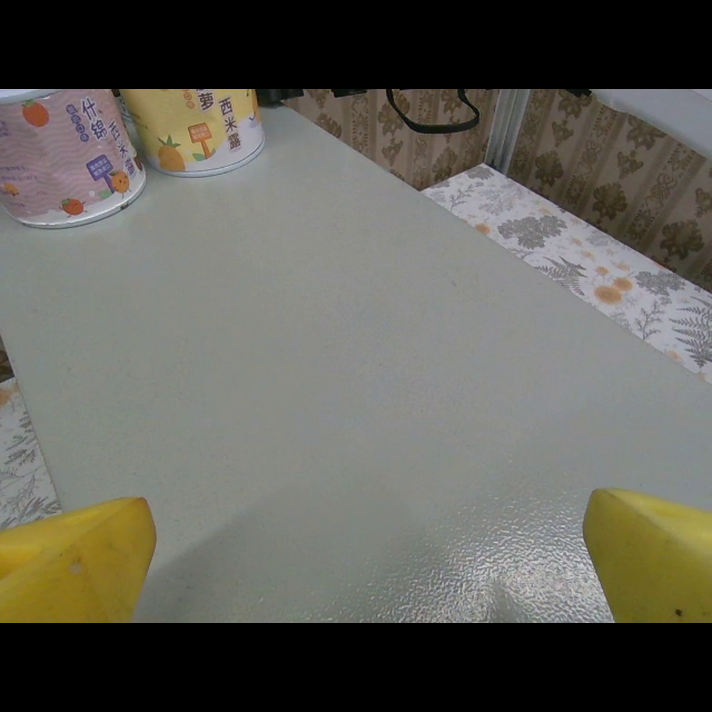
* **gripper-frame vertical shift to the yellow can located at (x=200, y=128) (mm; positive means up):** 82
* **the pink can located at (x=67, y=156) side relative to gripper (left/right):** left
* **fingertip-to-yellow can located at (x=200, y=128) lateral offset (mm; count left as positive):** 89
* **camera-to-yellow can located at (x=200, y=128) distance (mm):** 233
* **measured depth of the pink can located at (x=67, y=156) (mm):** 202
